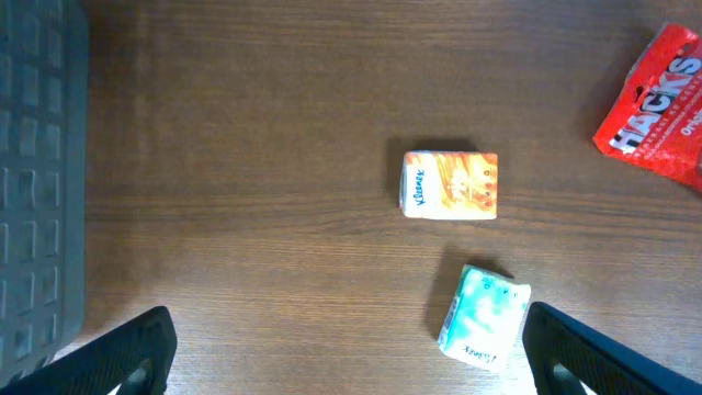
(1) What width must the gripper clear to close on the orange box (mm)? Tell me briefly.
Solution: 76 mm
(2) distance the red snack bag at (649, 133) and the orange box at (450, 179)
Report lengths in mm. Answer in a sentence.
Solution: That's roughly 170 mm.
